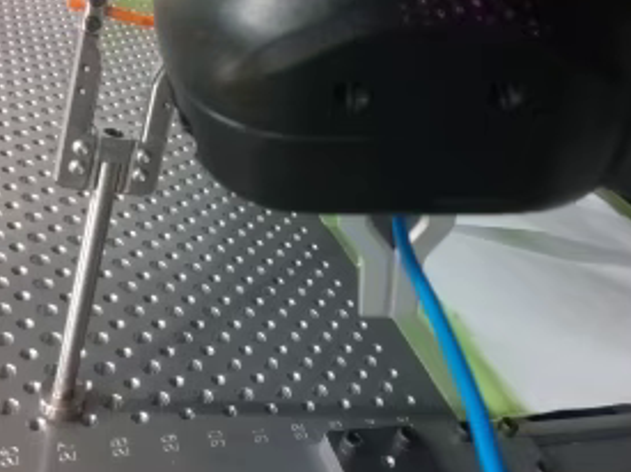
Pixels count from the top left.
Distance of the clip post at column 86, row 299 from the lens? That's 257 mm.
Distance of the spot at pixel column 531, row 420 from the lens? That's 380 mm.
Distance of the spot at pixel column 17, row 207 from the lens? That's 393 mm.
Distance of the spot at pixel column 292, row 438 from the lens? That's 309 mm.
Distance of the spot at pixel column 244, row 386 from the lens? That's 328 mm.
Distance of the spot at pixel column 524, row 445 from the lens? That's 357 mm.
